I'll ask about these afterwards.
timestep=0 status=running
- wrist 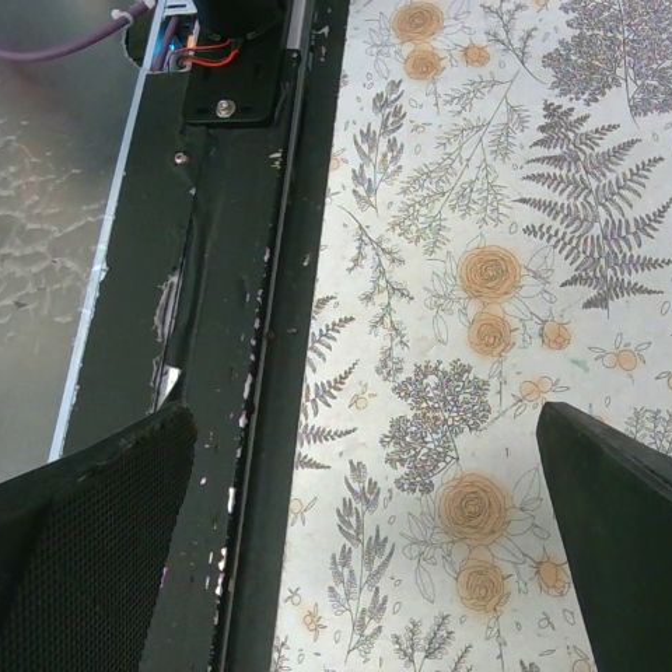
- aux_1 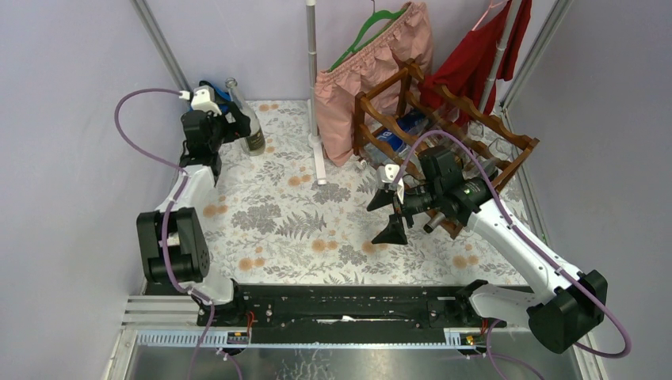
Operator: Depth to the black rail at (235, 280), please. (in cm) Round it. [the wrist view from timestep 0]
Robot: 42
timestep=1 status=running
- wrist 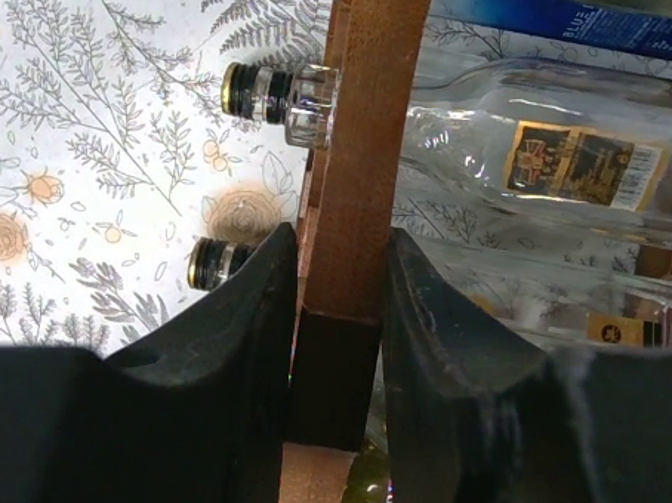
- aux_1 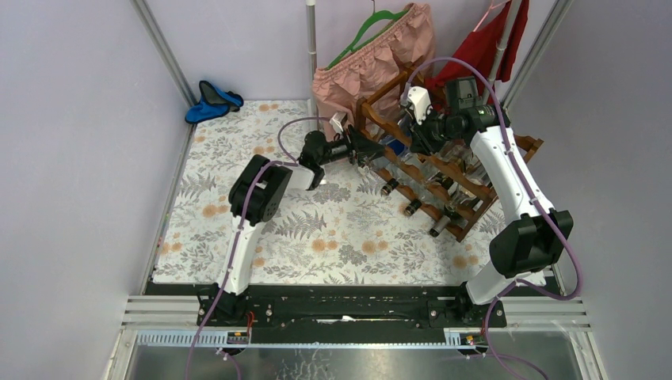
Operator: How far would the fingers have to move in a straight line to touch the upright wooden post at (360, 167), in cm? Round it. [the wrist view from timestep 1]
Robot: 3
